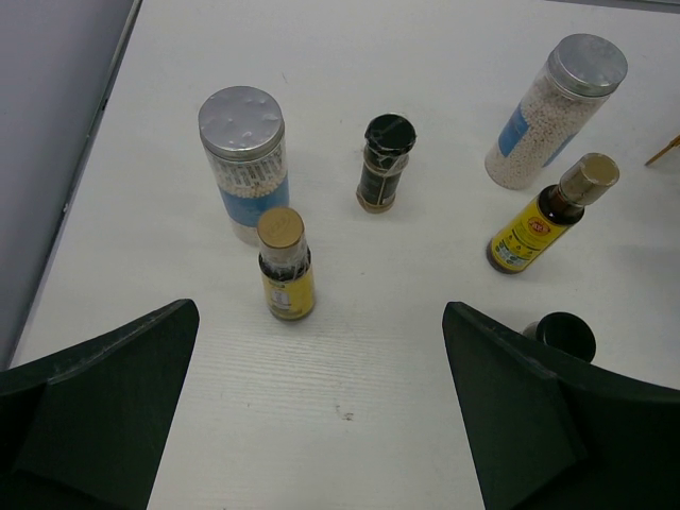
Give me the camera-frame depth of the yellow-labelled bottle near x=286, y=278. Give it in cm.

28.6cm

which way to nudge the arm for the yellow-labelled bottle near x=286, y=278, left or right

left

